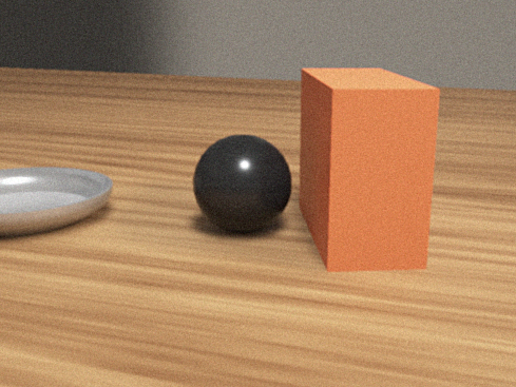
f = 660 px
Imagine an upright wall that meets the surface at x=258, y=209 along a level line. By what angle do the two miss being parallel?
16°.
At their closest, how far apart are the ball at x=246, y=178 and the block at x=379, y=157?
0.7 cm.
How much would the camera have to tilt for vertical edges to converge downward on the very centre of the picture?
75°.
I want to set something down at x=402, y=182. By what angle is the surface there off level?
90°.
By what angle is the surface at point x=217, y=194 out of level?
89°.
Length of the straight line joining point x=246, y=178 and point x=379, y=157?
5.3 cm.
